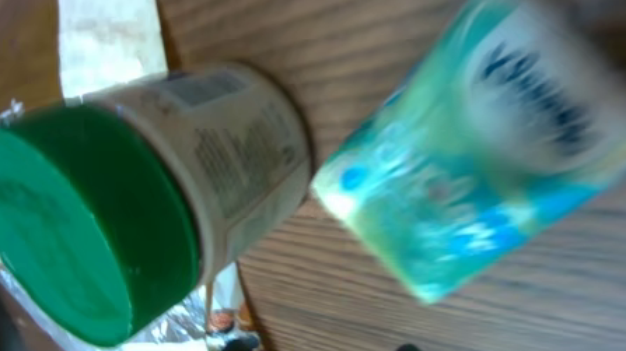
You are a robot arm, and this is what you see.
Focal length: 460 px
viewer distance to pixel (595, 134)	3.6 inches.
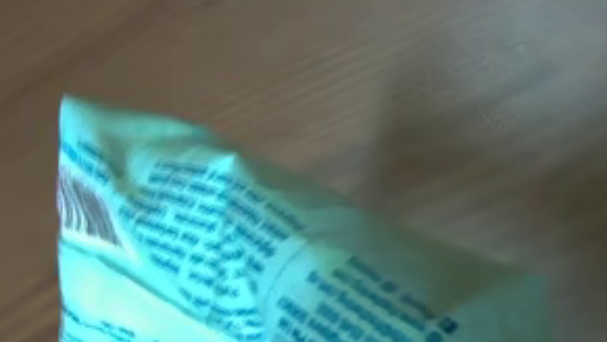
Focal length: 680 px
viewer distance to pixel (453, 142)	11.2 inches.
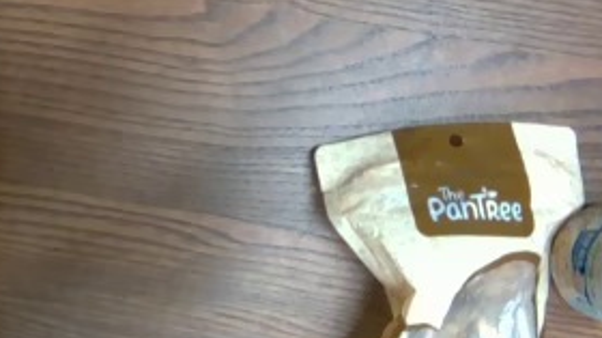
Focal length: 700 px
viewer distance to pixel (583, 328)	17.2 inches.
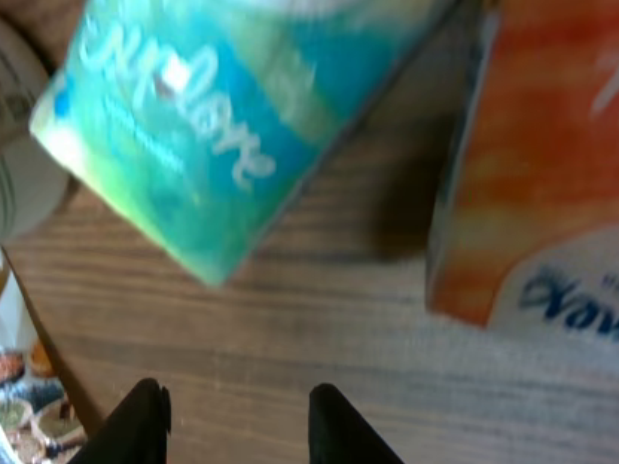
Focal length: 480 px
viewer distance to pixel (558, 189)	2.7 inches.
